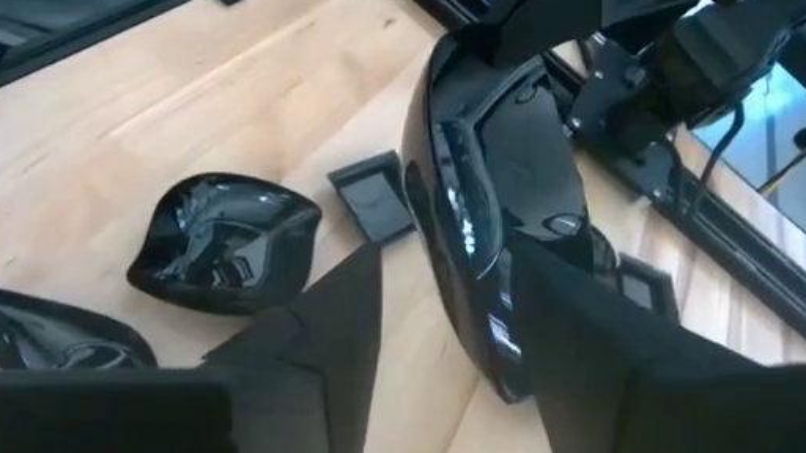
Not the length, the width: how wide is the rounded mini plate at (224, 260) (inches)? 3.5 inches.
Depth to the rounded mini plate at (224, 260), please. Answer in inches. 10.8 inches.
